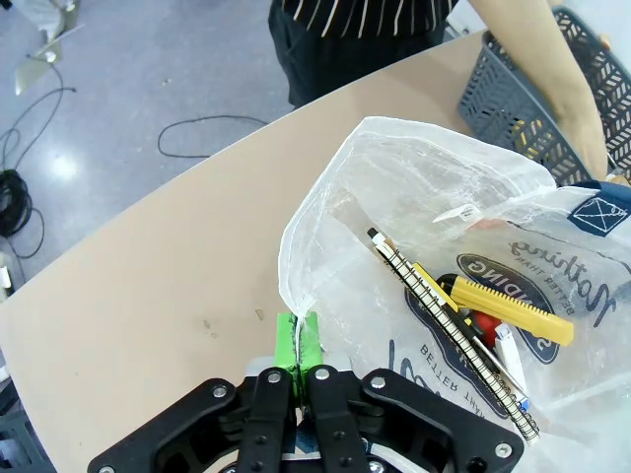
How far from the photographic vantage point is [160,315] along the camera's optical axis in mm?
367

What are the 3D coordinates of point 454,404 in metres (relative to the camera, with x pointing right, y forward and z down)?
(0.039, 0.087, 0.045)

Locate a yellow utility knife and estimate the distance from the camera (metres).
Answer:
(508, 306), 0.222 metres

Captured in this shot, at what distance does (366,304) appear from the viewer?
0.236m

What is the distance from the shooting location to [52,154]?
4.684 ft

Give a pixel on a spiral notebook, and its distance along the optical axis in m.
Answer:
(454,336), 0.231 m

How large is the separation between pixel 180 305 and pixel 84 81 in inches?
73.05

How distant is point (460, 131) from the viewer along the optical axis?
0.420 metres

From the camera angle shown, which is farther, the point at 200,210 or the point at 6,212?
the point at 6,212

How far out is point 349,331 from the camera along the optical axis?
22.5 cm

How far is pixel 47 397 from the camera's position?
33.9cm

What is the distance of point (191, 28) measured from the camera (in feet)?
5.161

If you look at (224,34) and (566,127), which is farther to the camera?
(224,34)

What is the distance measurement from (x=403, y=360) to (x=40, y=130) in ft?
6.870

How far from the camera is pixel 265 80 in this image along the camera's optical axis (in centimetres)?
147.8

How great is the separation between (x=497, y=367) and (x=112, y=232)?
0.425 metres

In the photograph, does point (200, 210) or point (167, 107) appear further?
point (167, 107)

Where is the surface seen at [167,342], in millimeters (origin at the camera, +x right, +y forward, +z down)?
(-163, 360, 111)

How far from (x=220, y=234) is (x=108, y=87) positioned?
1.663 meters
